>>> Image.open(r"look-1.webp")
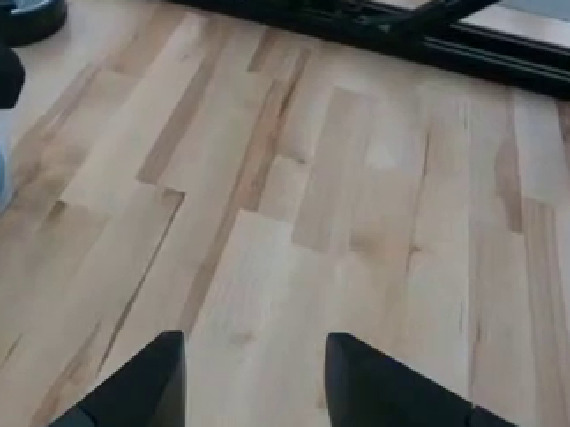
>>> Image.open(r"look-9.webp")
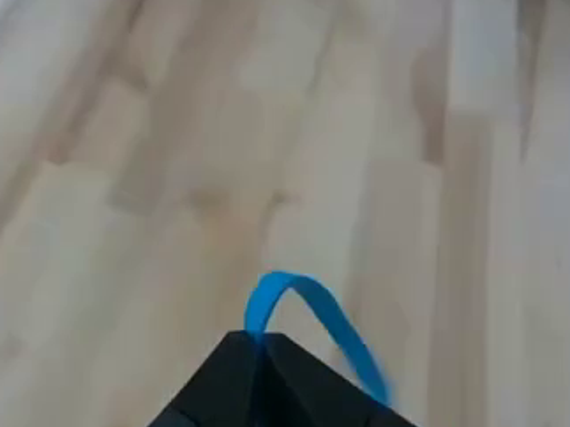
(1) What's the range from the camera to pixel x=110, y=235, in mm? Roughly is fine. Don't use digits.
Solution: two hundred eighty-eight millimetres
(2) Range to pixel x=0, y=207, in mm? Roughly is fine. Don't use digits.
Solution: two hundred eighty-nine millimetres
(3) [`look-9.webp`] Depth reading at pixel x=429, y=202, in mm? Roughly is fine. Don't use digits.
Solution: three hundred twenty-seven millimetres
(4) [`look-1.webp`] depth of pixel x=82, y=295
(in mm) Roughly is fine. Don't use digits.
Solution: three hundred sixty millimetres
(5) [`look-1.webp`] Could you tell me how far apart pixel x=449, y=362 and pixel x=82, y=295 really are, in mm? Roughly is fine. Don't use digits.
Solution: two hundred forty-four millimetres
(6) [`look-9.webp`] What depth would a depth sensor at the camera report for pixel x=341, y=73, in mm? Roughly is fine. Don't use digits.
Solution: three hundred eighty-two millimetres
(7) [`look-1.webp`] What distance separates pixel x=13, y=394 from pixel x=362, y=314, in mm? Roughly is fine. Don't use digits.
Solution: two hundred thirty millimetres
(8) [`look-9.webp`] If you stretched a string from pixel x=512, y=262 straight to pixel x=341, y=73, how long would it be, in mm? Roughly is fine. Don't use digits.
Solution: one hundred fifty-eight millimetres
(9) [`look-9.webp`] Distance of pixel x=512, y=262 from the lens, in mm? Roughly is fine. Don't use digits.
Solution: three hundred ten millimetres
